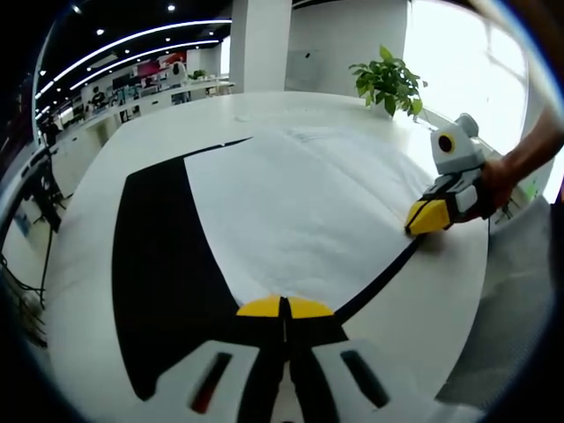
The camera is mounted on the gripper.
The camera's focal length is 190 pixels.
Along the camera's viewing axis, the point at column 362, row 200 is 20.1 centimetres out.
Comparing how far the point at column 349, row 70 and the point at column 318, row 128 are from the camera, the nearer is the point at column 318, row 128.
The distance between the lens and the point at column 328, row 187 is 21.7 centimetres.
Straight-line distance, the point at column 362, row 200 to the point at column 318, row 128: 25.4 centimetres.
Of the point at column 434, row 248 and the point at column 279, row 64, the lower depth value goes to the point at column 434, row 248.
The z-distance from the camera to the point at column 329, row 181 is 22.5 centimetres.
